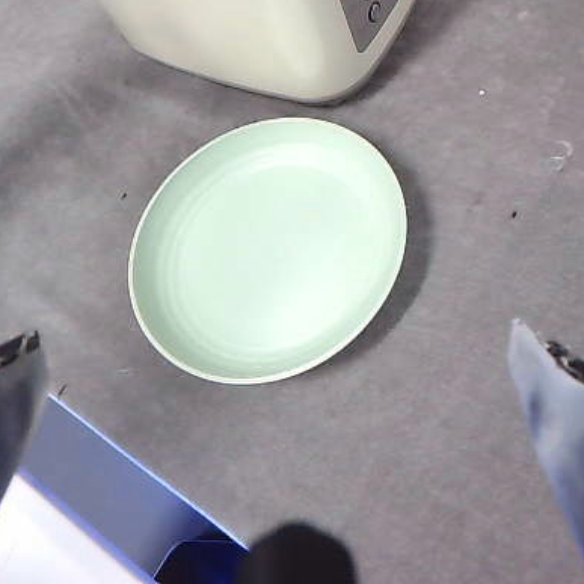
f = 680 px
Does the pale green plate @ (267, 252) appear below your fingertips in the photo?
No.
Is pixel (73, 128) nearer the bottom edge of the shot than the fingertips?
No.
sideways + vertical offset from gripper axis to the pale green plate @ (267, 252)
Left by 1.1 cm and down by 12.1 cm.
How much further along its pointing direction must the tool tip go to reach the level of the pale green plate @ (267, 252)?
~31.9 cm.
